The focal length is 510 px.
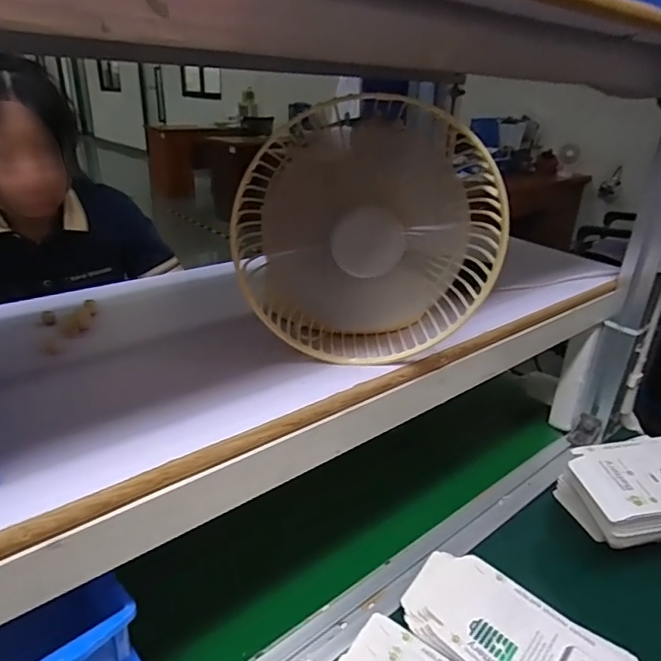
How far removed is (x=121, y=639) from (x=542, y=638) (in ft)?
1.078

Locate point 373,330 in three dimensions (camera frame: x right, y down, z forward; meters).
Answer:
(0.037, 0.000, 0.441)

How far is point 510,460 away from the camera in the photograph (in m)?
0.765

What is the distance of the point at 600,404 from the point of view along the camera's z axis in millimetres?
698

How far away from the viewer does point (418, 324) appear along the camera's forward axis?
439 millimetres

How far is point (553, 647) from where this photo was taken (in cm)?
41.5

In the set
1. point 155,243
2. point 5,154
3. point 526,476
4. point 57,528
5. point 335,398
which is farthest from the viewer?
point 155,243

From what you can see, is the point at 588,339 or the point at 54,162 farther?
the point at 54,162

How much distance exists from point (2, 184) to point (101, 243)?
0.195 meters

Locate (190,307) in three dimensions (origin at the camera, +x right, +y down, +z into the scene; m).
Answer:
(-0.130, -0.021, 0.470)

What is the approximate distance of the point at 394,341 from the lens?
43.0 cm

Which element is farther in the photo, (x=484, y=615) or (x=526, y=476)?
(x=526, y=476)

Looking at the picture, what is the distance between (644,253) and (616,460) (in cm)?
24.9

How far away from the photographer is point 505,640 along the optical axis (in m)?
0.420

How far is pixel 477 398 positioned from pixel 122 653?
1.944 feet

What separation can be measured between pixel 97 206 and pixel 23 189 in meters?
0.156

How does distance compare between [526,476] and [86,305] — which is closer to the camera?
[86,305]

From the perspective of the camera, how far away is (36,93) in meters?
0.752

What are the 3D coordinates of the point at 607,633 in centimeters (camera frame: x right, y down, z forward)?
(39.4, 43.0, 72.3)

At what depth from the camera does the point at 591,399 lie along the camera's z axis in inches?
27.60

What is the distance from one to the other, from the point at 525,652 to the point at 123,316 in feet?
1.440

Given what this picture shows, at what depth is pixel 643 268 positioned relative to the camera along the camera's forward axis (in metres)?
0.608

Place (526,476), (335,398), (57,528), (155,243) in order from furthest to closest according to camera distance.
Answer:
(155,243)
(526,476)
(335,398)
(57,528)
